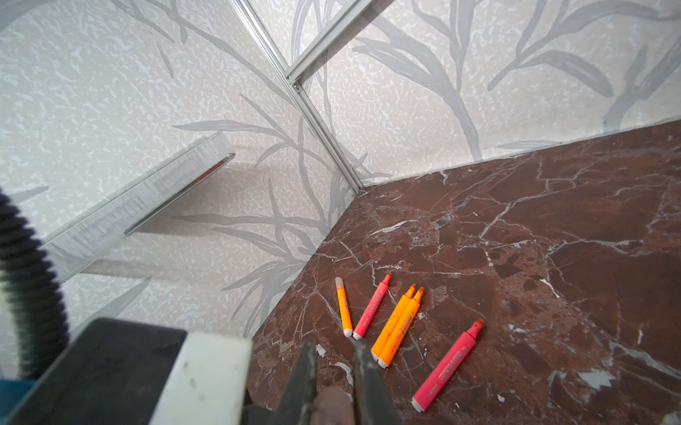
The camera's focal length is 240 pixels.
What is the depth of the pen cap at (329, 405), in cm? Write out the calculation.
True span ≈ 1.1 cm
Edges: (313, 405), (353, 405)
Span in the image = 353 - 313 = 40 px
Distance = focal length * true span / span in the image = 240 * 1.1 / 40 = 6.6 cm
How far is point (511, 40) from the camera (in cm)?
40.5
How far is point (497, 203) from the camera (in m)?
0.412
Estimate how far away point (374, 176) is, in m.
0.793
